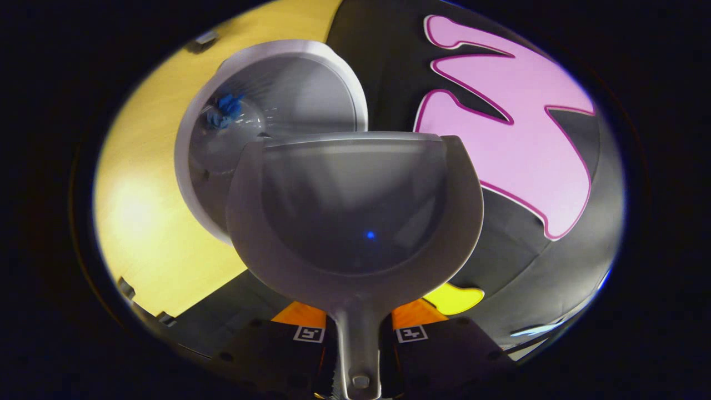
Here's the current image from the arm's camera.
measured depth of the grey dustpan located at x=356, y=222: 0.15 metres
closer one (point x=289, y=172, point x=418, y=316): Point x=418, y=316
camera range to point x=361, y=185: 0.15 metres
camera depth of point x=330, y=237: 0.15 metres
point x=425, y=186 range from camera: 0.15 metres
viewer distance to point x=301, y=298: 0.09 metres
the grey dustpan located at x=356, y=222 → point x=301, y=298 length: 0.08 metres
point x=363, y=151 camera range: 0.15 metres
